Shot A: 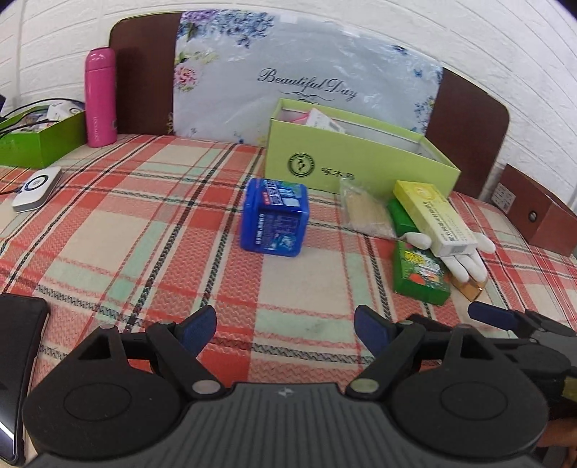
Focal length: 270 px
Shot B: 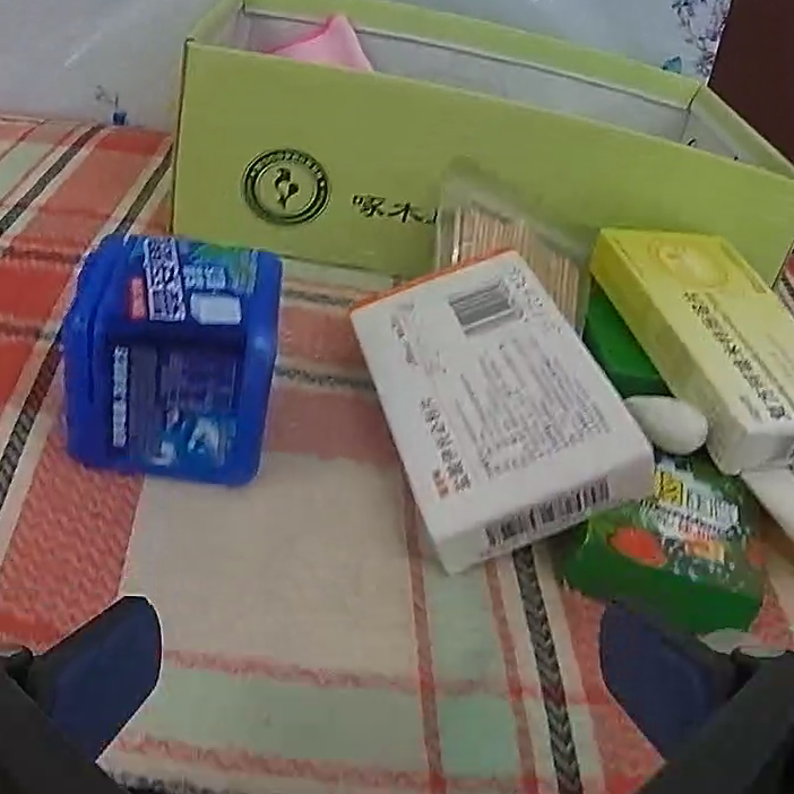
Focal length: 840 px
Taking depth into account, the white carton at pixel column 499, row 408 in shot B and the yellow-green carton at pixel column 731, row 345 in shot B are 100 mm apart.
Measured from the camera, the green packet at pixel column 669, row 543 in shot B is 234 mm away.
